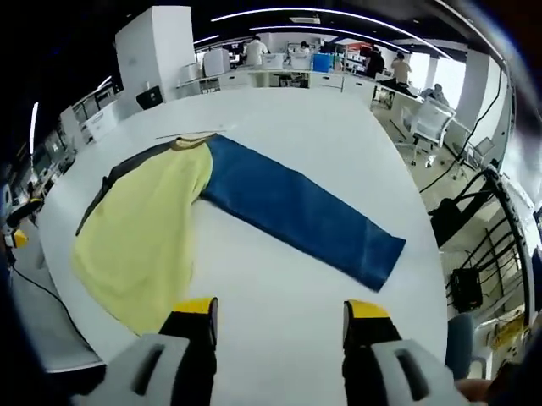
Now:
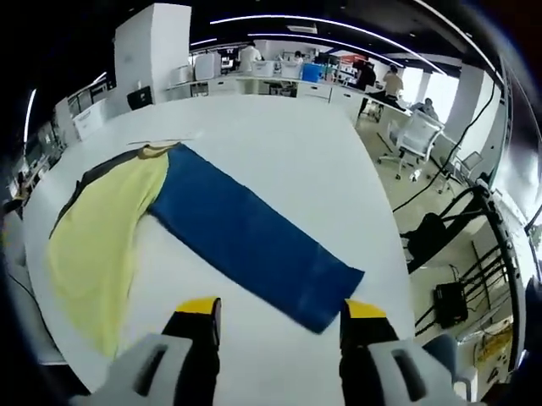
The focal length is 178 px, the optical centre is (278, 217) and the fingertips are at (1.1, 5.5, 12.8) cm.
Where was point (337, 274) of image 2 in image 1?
[384, 243]
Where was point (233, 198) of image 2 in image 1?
[286, 181]
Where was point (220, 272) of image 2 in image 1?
[291, 247]
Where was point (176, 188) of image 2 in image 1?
[228, 174]
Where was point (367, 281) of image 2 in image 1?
[407, 249]
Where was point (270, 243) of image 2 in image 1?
[328, 218]
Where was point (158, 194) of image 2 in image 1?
[209, 180]
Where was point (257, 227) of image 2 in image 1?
[313, 205]
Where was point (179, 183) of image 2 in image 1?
[229, 169]
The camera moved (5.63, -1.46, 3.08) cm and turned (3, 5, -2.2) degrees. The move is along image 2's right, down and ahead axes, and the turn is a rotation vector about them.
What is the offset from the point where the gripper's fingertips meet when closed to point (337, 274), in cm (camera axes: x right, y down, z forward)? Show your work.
Same point in image 1: (384, 243)
Lens distortion: too large to triangulate
Depth ≈ 18.7 cm
Right of the camera ≈ 6.7 cm
Down from the camera ≈ 6.5 cm
From the fingertips = (right, down, depth) - fingertips = (6.7, 6.5, 18.7) - (1.1, 5.5, 12.8) = (5.6, 1.0, 5.9) cm
Would closing now pinch that exact spot? no
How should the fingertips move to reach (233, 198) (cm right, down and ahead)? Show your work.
Same point in image 1: (286, 181)
Lens distortion: small
With the camera's turn undone = (286, 181) rotated by (-3, -5, 2.2) degrees = (272, 191)
Shift in x = 272 - 233 = 39 px
Pixels from centre = 272 - 278 = -6 px
Depth = (focal length · move right - pixels from centre · move ahead) / shift = (178 · 5.63 - (-6) · 3.08) / 39 = (1002.14 - (-18.48)) / 39 = 1020.62 / 39 = 26.2 cm
Right of the camera ≈ -6.8 cm
Down from the camera ≈ -2.9 cm
From the fingertips = (right, down, depth) - fingertips = (-6.8, -2.9, 26.2) - (1.1, 5.5, 12.8) = (-7.9, -8.4, 13.4) cm
Would closing now pinch that exact spot? no
